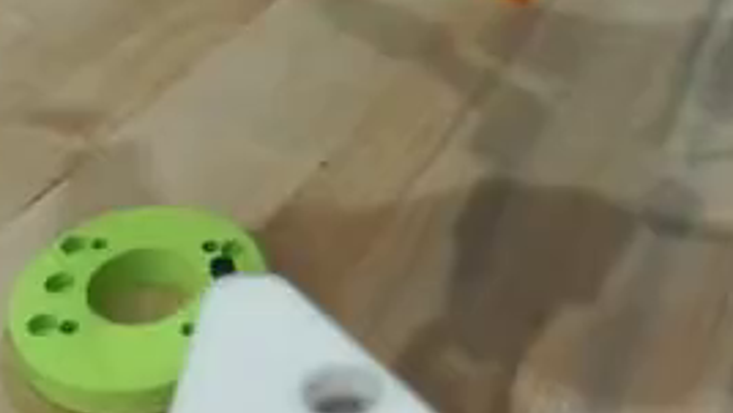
Q: Depth reading at the spot at pixel (646,140)? Give it in cm. Digits only.
A: 45.9
Q: Can you tell me whether the spot at pixel (594,209) or the spot at pixel (370,397) is closer to the camera?
A: spot at pixel (370,397)
Q: Distance, the spot at pixel (594,209) to the spot at pixel (504,367)? Give it in cm. Digits only.
A: 9.8
Q: How far does the spot at pixel (715,376) lie from the point of view of this shot? Give it in cm. Digits only.
A: 35.5
